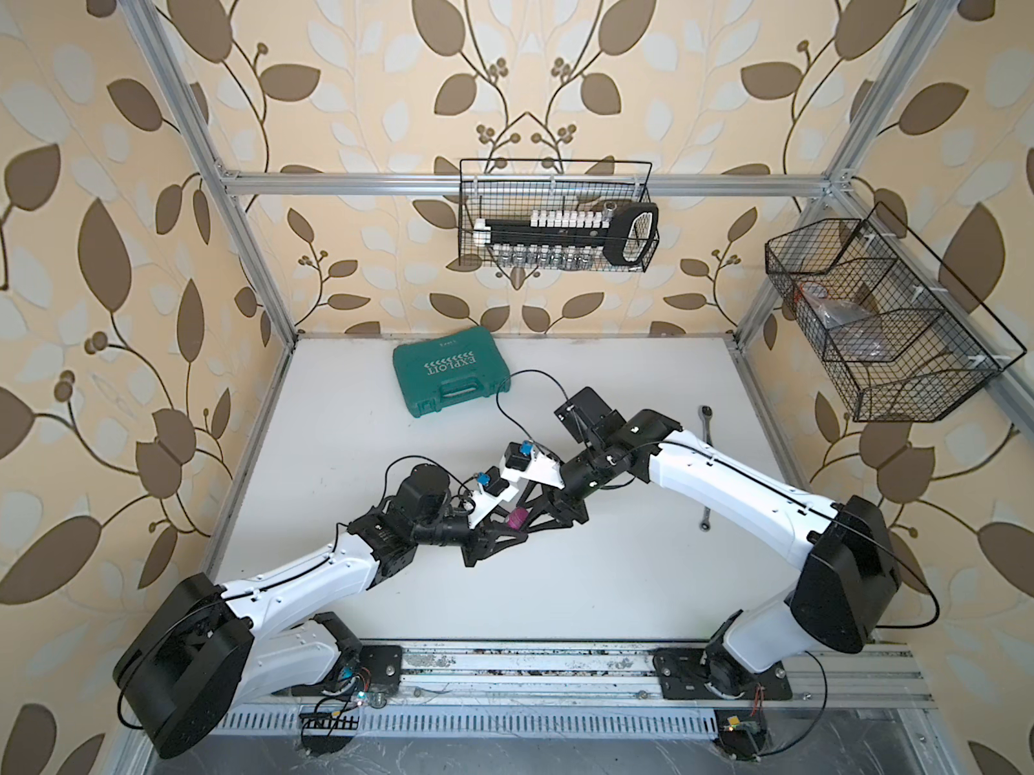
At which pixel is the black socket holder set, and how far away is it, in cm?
(548, 240), 85.1 cm
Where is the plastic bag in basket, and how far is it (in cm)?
(854, 331), 71.1 cm
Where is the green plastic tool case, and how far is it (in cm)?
(444, 371), 109.6 cm
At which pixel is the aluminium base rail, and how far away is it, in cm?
(883, 692), 73.6 cm
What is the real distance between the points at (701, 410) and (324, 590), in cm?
87.0
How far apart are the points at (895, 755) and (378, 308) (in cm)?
123.9
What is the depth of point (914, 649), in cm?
76.6
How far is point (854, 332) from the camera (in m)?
0.713
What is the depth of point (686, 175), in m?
0.936
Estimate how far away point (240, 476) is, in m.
1.038
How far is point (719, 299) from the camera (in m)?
1.176
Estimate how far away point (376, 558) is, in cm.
58.4
